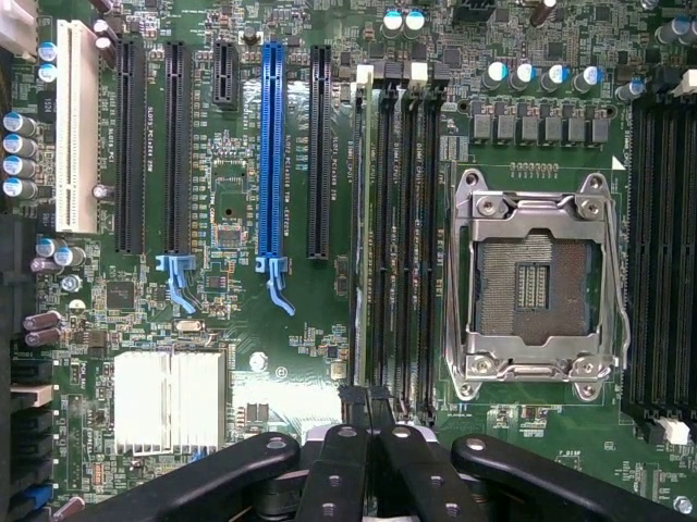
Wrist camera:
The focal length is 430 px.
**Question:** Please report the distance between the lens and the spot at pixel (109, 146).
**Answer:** Approx. 0.187 meters.

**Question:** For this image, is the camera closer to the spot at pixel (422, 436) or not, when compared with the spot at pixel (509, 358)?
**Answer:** Yes.

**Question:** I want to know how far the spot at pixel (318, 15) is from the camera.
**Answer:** Approx. 0.188 meters.

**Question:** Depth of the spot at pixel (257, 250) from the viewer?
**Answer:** Approx. 0.190 meters.

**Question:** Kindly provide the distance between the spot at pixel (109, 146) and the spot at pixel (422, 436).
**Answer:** Approx. 0.176 meters.

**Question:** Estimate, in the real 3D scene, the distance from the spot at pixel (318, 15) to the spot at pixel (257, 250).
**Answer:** Approx. 0.107 meters.

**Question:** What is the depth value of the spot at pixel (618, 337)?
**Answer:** Approx. 0.190 meters.

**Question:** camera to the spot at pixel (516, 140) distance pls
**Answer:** Approx. 0.190 meters.

